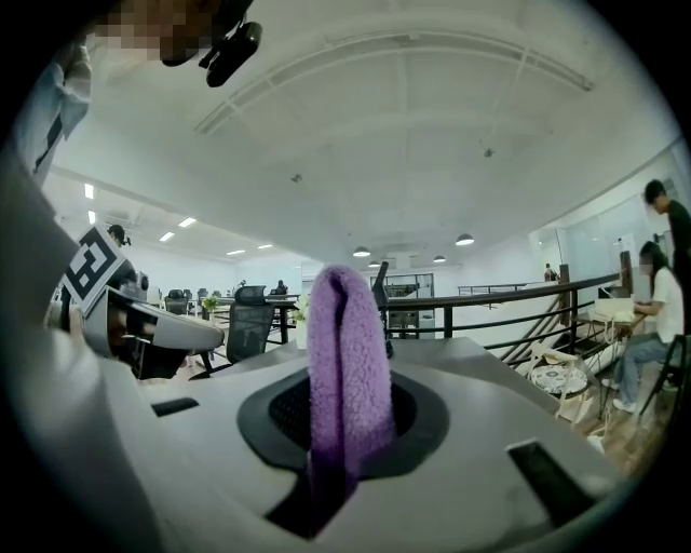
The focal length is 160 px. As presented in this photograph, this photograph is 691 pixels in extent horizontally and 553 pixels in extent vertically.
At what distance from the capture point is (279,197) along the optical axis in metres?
3.141

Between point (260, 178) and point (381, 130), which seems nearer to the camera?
point (381, 130)

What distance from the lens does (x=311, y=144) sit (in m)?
2.343

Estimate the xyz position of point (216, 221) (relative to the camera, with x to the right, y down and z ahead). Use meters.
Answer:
(-2.161, -0.857, 2.220)

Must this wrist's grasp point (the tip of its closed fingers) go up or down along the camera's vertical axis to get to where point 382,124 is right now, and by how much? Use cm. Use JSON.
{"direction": "up", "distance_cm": 244.1}

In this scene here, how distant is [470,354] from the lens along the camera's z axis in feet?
2.141

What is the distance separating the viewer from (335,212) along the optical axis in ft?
13.834

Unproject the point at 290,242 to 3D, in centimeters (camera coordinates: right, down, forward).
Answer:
(-140.7, -78.5, 395.5)

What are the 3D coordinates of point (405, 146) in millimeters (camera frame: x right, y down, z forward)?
(1060, -2306, 2424)

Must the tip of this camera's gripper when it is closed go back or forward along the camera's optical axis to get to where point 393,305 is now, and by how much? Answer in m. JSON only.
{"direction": "forward", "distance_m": 1.046}

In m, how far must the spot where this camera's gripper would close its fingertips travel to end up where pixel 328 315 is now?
0.050

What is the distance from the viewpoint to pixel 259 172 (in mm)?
2573

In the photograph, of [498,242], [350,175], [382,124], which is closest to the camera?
[382,124]

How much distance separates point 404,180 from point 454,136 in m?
1.390

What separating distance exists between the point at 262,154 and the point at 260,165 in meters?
0.222

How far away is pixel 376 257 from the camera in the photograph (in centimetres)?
704.1

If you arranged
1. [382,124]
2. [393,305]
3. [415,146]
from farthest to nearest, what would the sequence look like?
[415,146], [382,124], [393,305]

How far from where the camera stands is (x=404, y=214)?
442.8cm

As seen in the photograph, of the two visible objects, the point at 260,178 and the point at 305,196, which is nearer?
the point at 260,178

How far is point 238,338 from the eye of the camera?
3.927 ft

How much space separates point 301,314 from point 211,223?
2551 mm

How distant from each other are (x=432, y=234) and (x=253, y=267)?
7.165 meters

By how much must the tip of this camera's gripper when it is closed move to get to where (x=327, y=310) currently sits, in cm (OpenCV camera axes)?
(-0.2, -3.7, -3.5)

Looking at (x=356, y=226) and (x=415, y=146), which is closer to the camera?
(x=415, y=146)

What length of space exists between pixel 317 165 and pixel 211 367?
3422 millimetres

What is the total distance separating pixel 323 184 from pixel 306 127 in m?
1.277

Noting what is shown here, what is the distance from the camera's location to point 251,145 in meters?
2.138
